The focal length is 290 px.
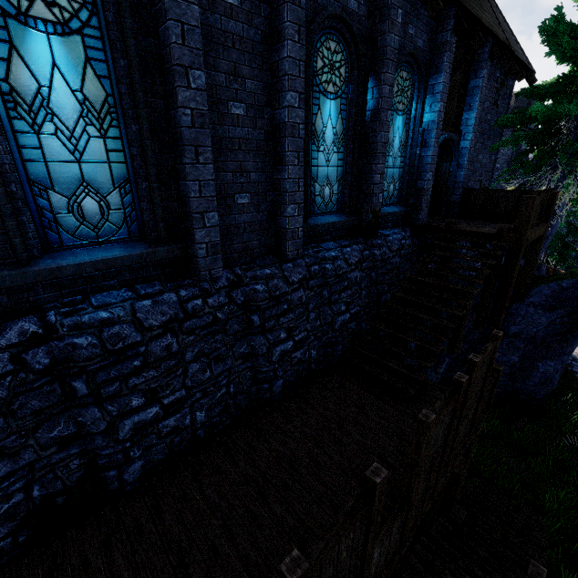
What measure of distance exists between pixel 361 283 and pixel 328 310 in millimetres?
1420

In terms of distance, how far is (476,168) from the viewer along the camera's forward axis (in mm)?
13016

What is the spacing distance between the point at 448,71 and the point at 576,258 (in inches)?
1061

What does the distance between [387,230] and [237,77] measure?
6.27 m

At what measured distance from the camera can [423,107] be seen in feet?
29.2

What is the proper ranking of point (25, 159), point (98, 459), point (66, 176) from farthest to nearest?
point (98, 459) > point (66, 176) > point (25, 159)

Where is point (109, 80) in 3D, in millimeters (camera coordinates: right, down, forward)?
(-2388, -2777, 3888)

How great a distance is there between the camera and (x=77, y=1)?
3490mm

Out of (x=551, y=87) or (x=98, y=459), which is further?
(x=551, y=87)

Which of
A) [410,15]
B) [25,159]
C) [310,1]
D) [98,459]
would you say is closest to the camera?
[25,159]

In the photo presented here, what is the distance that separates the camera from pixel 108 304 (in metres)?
4.31

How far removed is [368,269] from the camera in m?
8.27

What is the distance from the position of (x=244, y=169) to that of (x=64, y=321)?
3.80m

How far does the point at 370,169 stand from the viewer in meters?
7.57

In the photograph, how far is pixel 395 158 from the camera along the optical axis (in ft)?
28.7

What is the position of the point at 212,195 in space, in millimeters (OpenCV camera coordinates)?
(-1239, -1521, 4746)

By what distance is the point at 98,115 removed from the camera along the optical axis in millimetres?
3904

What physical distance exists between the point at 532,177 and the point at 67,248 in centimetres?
1580

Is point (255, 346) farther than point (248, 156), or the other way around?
point (255, 346)

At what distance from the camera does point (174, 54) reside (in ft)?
12.7

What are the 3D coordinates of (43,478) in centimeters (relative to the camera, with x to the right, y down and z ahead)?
(-333, 256, 395)

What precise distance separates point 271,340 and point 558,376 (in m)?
14.0

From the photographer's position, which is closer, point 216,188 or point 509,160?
point 216,188
